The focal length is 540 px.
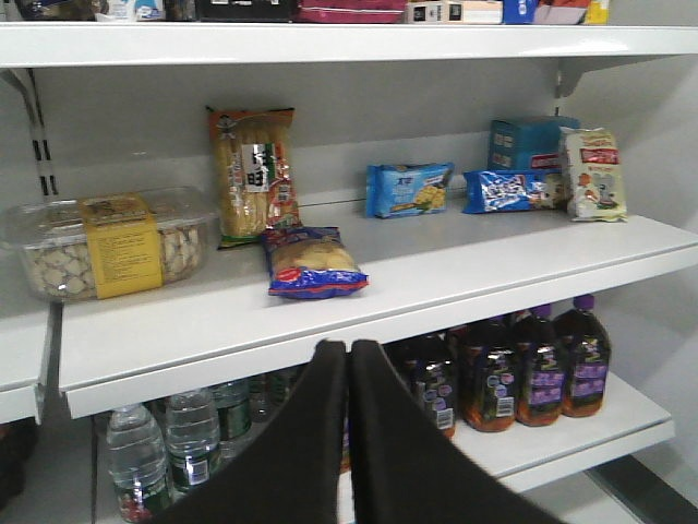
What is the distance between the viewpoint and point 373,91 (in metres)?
0.92

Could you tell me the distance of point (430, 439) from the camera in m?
0.08

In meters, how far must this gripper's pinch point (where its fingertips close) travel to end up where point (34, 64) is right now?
0.39

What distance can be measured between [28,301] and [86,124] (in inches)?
10.41

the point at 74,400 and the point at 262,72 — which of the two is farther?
the point at 262,72

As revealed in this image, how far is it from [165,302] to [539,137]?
0.70 metres

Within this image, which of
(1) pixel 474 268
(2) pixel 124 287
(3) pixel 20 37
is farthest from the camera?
(1) pixel 474 268

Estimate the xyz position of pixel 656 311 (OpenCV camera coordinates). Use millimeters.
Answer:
(547, 116, 970)

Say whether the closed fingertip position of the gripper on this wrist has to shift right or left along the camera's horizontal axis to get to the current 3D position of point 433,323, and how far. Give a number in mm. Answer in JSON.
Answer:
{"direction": "right", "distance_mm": 100}

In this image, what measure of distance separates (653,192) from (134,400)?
88.8 centimetres

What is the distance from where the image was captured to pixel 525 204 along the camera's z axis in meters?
0.95

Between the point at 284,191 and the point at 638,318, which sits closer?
the point at 284,191

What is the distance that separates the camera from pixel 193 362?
0.52m

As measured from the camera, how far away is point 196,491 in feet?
0.21

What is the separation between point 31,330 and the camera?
0.57 metres

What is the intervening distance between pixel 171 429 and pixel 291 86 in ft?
1.75

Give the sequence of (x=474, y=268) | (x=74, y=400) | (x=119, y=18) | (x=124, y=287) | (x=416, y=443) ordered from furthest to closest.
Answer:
(x=474, y=268) → (x=124, y=287) → (x=119, y=18) → (x=74, y=400) → (x=416, y=443)

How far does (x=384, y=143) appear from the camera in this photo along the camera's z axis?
96.3 cm

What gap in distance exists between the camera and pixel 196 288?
649 mm

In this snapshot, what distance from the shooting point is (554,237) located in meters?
0.82

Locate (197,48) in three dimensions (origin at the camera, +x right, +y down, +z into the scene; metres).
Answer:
(-0.121, -0.158, 0.432)

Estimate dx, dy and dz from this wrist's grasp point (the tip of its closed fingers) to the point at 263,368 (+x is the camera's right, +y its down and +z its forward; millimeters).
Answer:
(-91, 99, 449)

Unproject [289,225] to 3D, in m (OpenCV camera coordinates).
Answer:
(-0.094, -0.033, 0.834)

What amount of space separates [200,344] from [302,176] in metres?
0.45

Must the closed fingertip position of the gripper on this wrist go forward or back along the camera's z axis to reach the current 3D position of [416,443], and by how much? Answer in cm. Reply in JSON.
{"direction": "back", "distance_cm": 4.4}

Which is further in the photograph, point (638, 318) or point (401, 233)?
point (638, 318)

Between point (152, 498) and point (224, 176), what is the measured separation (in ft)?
1.43
